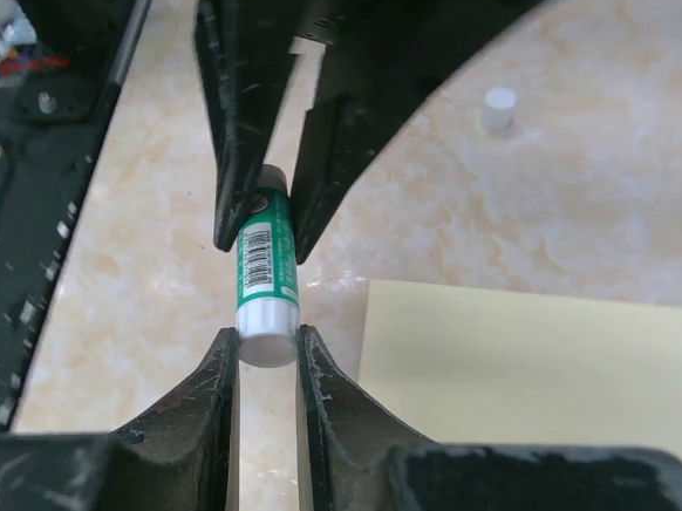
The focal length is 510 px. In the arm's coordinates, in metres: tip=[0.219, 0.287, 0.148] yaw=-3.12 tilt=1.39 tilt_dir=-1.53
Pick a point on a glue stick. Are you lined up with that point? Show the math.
Glue stick: pixel (266, 251)
Going straight down, the gripper lands at: (272, 339)
Gap right in the picture ≈ -0.001 m
Gap up in the picture ≈ 0.026 m
Picture right, in the arm's axes = (cos(yaw), sin(yaw)) = (cos(-3.12), sin(-3.12)) = (-1.000, -0.022)
Picture up, in the arm's axes = (-sin(yaw), cos(yaw)) = (0.022, -1.000)
Move = gap right * picture right + gap up * picture up = -0.001 * (-1.000, -0.022) + 0.026 * (0.022, -1.000) = (0.002, -0.026) m
New position = tip + move = (0.219, 0.287) + (0.002, -0.026) = (0.221, 0.261) m
Length of the move = sqrt(0.002^2 + (-0.026)^2) = 0.026 m
Lined up (within 0.02 m)? 0.026 >= 0.02, so no
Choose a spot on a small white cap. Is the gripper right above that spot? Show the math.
Small white cap: pixel (502, 99)
Going straight down, the gripper lands at: (272, 339)
Gap right in the picture ≈ 0.140 m
Gap up in the picture ≈ 0.208 m
Picture right, in the arm's axes = (cos(yaw), sin(yaw)) = (cos(-3.12), sin(-3.12)) = (-1.000, -0.022)
Picture up, in the arm's axes = (-sin(yaw), cos(yaw)) = (0.022, -1.000)
Move = gap right * picture right + gap up * picture up = 0.140 * (-1.000, -0.022) + 0.208 * (0.022, -1.000) = (-0.135, -0.211) m
New position = tip + move = (0.219, 0.287) + (-0.135, -0.211) = (0.084, 0.076) m
Length of the move = sqrt((-0.135)^2 + (-0.211)^2) = 0.250 m
Lined up (within 0.02 m)? 0.250 >= 0.02, so no
